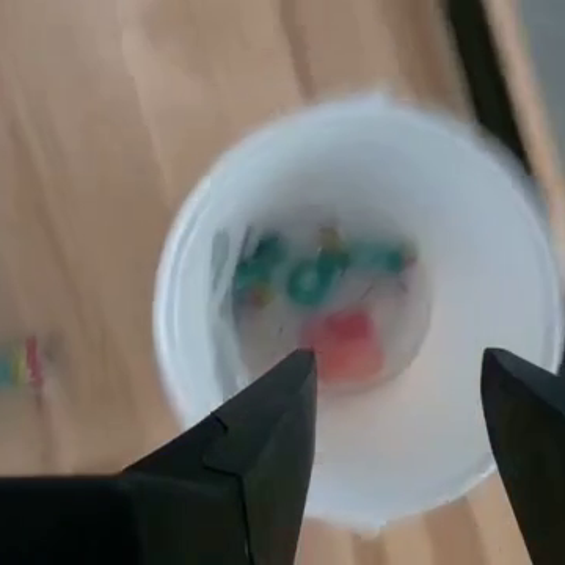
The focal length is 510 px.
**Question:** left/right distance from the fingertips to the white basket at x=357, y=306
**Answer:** 1.0cm left.

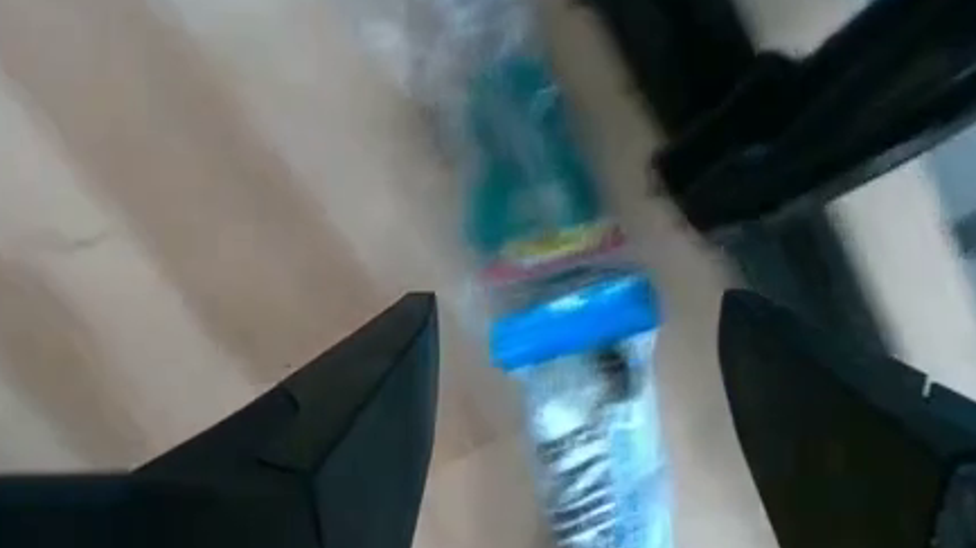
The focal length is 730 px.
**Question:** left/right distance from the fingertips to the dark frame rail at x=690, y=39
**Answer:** 1.7cm right.

